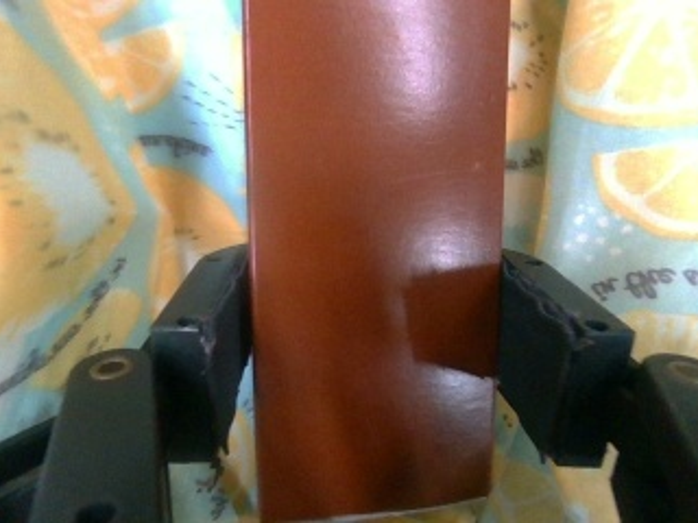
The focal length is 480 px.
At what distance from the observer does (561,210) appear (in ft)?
0.354

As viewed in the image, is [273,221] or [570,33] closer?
[273,221]

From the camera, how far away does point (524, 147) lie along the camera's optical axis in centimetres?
14.0

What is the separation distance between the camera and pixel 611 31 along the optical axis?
10.1 centimetres

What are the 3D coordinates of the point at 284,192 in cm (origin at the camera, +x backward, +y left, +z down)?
(-8.4, 1.2, -1.2)

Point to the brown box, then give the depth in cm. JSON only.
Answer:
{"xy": [371, 219], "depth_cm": 8.7}

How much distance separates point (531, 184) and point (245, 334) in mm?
95

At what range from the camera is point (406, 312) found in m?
0.089

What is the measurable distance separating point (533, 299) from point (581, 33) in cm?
6.4

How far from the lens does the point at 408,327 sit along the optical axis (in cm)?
8.9

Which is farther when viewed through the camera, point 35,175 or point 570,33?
point 570,33

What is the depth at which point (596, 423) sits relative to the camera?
0.074 metres

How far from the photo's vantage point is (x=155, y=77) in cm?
12.2

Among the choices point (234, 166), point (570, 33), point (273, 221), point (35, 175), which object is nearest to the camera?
point (35, 175)

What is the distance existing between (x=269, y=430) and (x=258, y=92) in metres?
0.061

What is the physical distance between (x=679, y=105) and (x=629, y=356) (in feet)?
0.185

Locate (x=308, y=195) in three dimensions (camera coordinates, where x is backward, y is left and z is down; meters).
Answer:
(-0.085, 0.007, -0.012)

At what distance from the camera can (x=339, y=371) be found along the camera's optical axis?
0.288 feet
